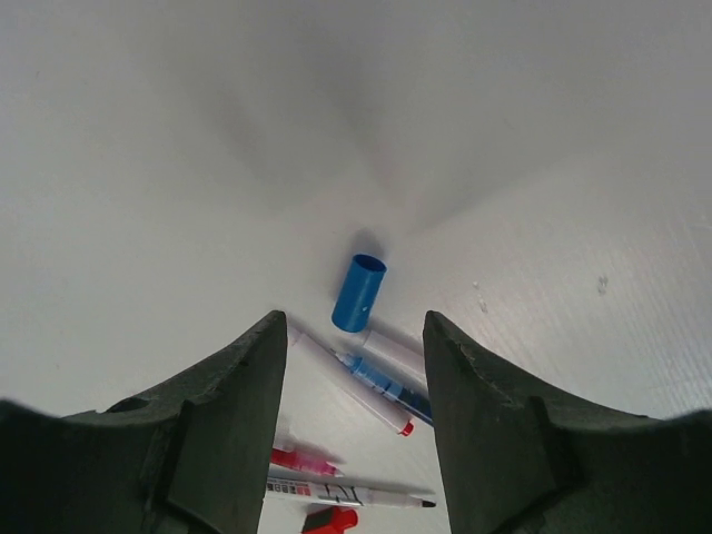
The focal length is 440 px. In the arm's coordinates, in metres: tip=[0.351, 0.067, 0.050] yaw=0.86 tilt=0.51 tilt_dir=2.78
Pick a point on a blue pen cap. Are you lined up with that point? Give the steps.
Blue pen cap: pixel (367, 272)
Where the gripper would land: (367, 280)
Error right in the picture ≈ 0.000 m
Error up in the picture ≈ 0.004 m
Picture right, in the arm's axes = (cos(yaw), sin(yaw)) = (cos(0.86), sin(0.86)) = (0.652, 0.758)
Picture up, in the arm's axes = (-sin(yaw), cos(yaw)) = (-0.758, 0.652)
Move = error right × picture right + error up × picture up = 0.000 × (0.652, 0.758) + 0.004 × (-0.758, 0.652) = (-0.003, 0.003) m
New position = tip + move = (0.351, 0.067) + (-0.003, 0.003) = (0.348, 0.070) m
Distance to move = √((-0.003)² + 0.003²) = 0.004 m
Lined up (within 0.02 m)? 0.004 < 0.02, so yes
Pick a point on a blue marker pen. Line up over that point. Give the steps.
Blue marker pen: pixel (412, 401)
Where the gripper would land: (367, 280)
Error right in the picture ≈ 0.022 m
Error up in the picture ≈ -0.063 m
Picture right, in the arm's axes = (cos(yaw), sin(yaw)) = (cos(0.86), sin(0.86)) = (0.652, 0.758)
Picture up, in the arm's axes = (-sin(yaw), cos(yaw)) = (-0.758, 0.652)
Move = error right × picture right + error up × picture up = 0.022 × (0.652, 0.758) + (-0.063) × (-0.758, 0.652) = (0.062, -0.024) m
New position = tip + move = (0.351, 0.067) + (0.062, -0.024) = (0.413, 0.043) m
Distance to move = √(0.062² + (-0.024)²) = 0.066 m
Already lined up (within 0.02 m)? 0.066 ≥ 0.02, so no
